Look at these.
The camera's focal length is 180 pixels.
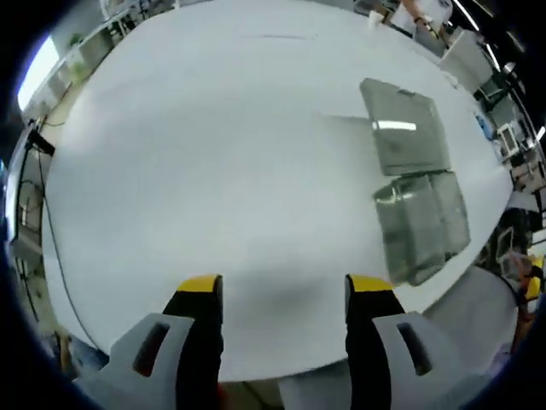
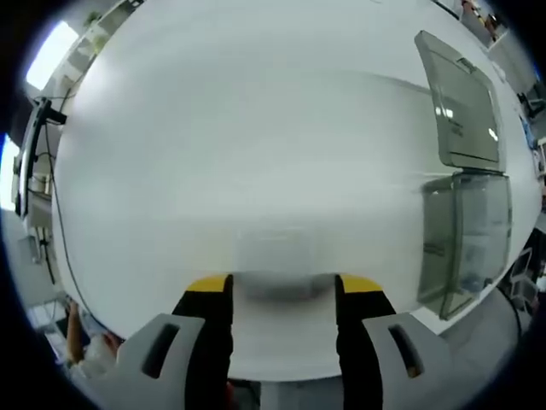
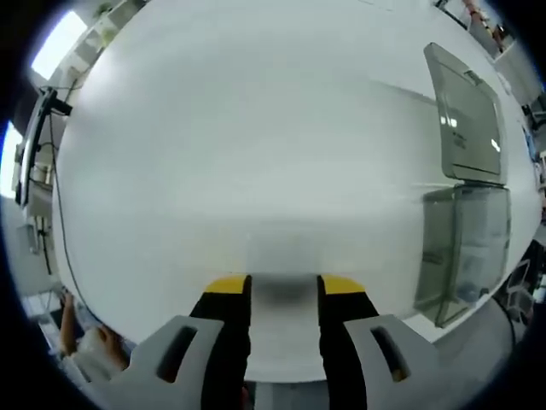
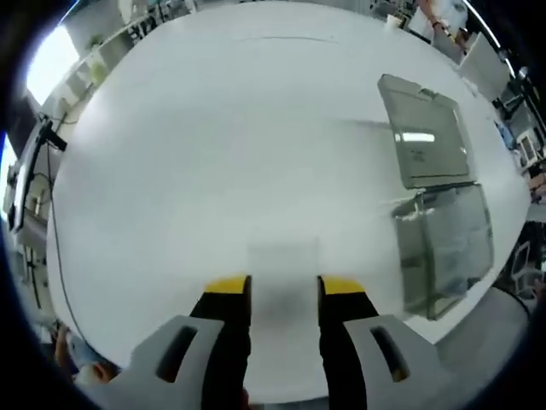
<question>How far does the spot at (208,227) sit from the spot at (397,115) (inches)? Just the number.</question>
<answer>7.9</answer>
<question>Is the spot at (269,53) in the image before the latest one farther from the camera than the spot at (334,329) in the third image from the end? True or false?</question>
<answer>true</answer>
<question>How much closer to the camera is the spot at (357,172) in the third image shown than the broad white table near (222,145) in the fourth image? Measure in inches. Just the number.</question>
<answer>1.9</answer>
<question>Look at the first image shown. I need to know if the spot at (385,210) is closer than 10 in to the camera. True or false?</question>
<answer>true</answer>
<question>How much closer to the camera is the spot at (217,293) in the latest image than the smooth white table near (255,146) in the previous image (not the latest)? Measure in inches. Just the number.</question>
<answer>1.9</answer>
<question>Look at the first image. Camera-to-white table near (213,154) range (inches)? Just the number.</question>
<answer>7.4</answer>
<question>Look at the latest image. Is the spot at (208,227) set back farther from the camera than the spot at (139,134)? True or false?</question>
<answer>false</answer>
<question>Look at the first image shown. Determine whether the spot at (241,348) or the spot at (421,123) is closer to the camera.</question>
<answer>spot at (241,348)</answer>
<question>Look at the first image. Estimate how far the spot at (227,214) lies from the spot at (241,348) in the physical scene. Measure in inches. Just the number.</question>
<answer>5.6</answer>
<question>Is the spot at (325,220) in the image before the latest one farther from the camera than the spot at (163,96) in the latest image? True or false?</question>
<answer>false</answer>
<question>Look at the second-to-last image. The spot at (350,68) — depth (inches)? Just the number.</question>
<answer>5.3</answer>
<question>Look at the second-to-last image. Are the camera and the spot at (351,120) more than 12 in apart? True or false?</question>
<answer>false</answer>
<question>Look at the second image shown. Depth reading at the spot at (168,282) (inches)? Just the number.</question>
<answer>4.8</answer>
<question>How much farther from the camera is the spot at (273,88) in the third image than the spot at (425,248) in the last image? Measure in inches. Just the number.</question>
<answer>1.1</answer>
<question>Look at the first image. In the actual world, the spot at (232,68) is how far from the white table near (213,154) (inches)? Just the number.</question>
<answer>6.6</answer>
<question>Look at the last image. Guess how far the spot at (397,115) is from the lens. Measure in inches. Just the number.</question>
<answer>5.2</answer>
